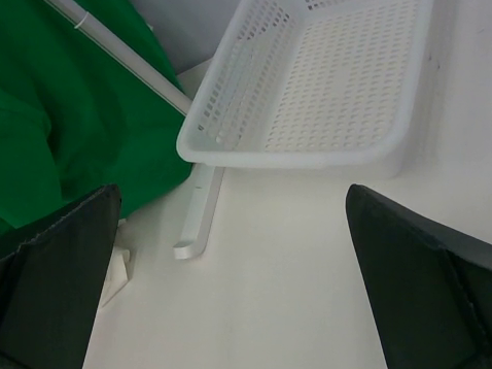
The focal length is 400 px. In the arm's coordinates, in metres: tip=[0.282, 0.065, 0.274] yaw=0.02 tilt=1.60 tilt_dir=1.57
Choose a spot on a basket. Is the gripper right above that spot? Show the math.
Basket: pixel (294, 157)
Spot straight below the gripper: (427, 352)
Gap right in the image ≈ -0.040 m
Gap up in the image ≈ 0.140 m
Image right, in the arm's axes = (cos(yaw), sin(yaw)) = (cos(0.02), sin(0.02)) = (1.000, 0.020)
Image up, in the arm's axes = (-sin(yaw), cos(yaw)) = (-0.020, 1.000)
Move = gap right * image right + gap up * image up = -0.040 * (1.000, 0.020) + 0.140 * (-0.020, 1.000) = (-0.043, 0.139) m
Goal = tip + move = (0.282, 0.065) + (-0.043, 0.139) = (0.239, 0.204) m
Distance to move = sqrt((-0.043)^2 + 0.139^2) = 0.145 m
Lined up (within 0.02 m)? 0.145 >= 0.02, so no
